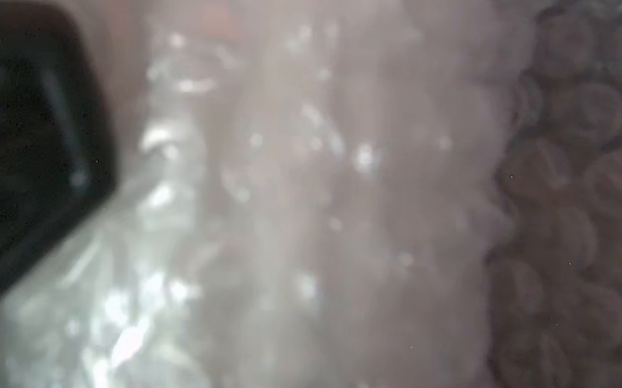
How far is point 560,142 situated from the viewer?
92 millimetres

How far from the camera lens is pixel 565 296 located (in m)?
0.094

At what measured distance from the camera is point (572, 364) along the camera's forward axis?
0.095m

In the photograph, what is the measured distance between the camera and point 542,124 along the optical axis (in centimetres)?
9.3

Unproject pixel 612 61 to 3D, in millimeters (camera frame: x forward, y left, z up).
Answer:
(88, -44, 19)

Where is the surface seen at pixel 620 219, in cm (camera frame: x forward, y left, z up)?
(9.0, -4.4, -0.2)

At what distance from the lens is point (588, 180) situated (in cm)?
9.1

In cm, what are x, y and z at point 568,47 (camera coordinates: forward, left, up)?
(9.0, -3.9, 2.2)

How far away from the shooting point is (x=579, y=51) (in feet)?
0.295

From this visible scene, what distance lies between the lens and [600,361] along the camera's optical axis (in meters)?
0.093

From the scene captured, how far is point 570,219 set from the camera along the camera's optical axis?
0.304 feet

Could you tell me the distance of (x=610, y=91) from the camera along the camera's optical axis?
3.51 inches
